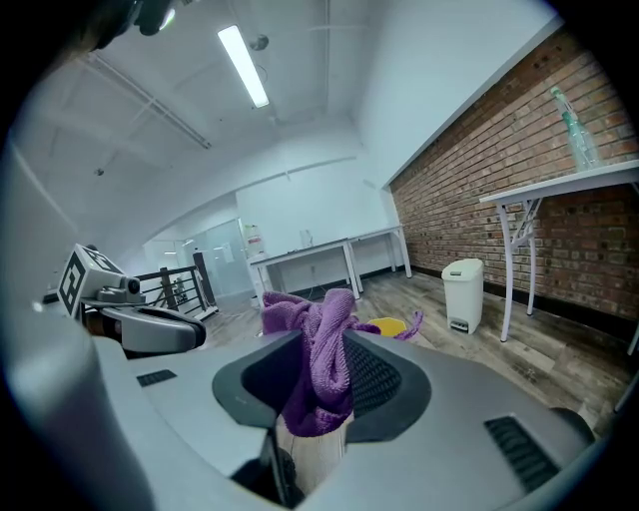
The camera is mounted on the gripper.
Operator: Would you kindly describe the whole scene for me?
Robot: This is a wide-angle view of an indoor room with white walls, a brick wall on the right and a wood-look floor. A gripper in the foreground has a purple cloth at its jaws, with something yellow just behind it. White tables, a lidded bin and a dark railing can be seen further back.
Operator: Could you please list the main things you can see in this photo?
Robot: I can see a gripper with a purple cloth, a lidded bin, white tables, a clear bottle, a brick wall, a railing, a ceiling light and a wood-look floor.
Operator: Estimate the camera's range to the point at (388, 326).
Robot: 0.68 m.
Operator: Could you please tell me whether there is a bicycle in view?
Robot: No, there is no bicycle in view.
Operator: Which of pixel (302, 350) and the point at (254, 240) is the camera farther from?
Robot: The point at (254, 240).
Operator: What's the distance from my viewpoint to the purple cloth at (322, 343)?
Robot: 0.10 m.
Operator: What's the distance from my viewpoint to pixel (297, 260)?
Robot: 2.42 m.
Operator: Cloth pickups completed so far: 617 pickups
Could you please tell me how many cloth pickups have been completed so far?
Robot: So far, 617 pickups have been completed.
